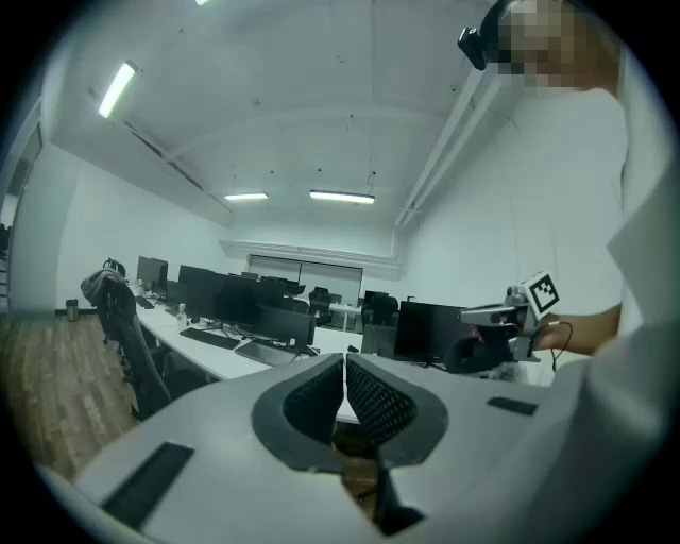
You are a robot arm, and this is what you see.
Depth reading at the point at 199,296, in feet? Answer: 3.4
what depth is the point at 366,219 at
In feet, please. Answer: 13.3
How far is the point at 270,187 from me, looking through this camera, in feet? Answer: 11.7
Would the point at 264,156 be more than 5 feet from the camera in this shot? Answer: yep
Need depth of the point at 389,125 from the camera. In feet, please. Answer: 5.7
